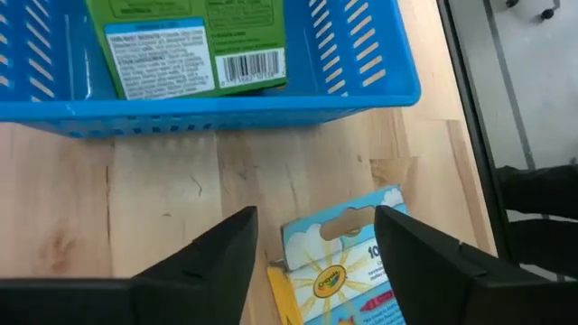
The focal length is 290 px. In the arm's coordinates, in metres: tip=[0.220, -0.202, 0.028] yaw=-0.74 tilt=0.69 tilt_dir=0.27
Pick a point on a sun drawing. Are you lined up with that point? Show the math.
Sun drawing: at (348, 270)
Going straight down, the gripper lands at: (300, 218)
Error right in the picture ≈ 0.020 m
Error up in the picture ≈ -0.022 m
Picture right, in the arm's axes = (cos(yaw), sin(yaw)) = (cos(-0.74), sin(-0.74)) = (0.738, -0.674)
Picture up, in the arm's axes = (-sin(yaw), cos(yaw)) = (0.674, 0.738)
Move = error right · picture right + error up · picture up = 0.020 · (0.738, -0.674) + (-0.022) · (0.674, 0.738) = (0.000, -0.030) m
New position = tip + move = (0.220, -0.202) + (0.000, -0.030) = (0.220, -0.232) m
Distance to move = √(0.000² + (-0.030)²) = 0.030 m
Lined up (within 0.02 m)? 0.030 ≥ 0.02, so no
